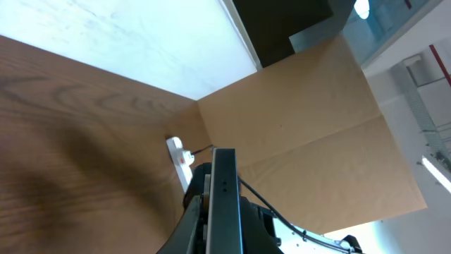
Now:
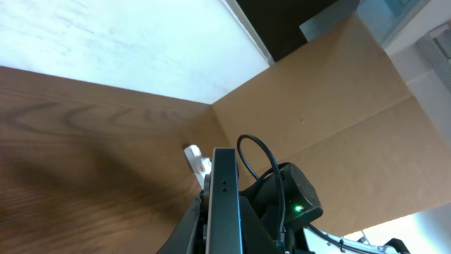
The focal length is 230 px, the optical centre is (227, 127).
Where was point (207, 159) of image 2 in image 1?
[188, 152]
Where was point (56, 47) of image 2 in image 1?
[54, 23]
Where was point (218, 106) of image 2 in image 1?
[203, 103]
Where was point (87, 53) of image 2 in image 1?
[84, 33]
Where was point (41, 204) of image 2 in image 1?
[24, 174]
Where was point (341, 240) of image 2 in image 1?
[304, 231]
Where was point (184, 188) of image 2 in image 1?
[164, 177]
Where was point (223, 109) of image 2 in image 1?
[207, 106]
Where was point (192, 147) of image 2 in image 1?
[174, 139]
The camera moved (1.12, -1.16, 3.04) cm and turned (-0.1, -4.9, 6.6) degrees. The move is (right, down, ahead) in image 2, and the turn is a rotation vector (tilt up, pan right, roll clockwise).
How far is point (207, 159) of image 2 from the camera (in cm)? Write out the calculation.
Same point in image 1: (188, 152)
Lens distortion: small
Corrected for the turn = (188, 152) rotated by (0.1, 4.9, -6.6) degrees = (211, 154)
Parallax in y = 154 − 159 = -5 px, too small to triangulate
Depth ≈ 74.9 cm
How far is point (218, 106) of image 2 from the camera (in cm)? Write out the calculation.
Same point in image 1: (203, 103)
Lens distortion: small
Corrected for the turn = (203, 103) rotated by (0.1, 4.9, -6.6) degrees = (220, 105)
Parallax in x = 220 − 218 = 2 px, too small to triangulate
Depth ≈ 119.1 cm
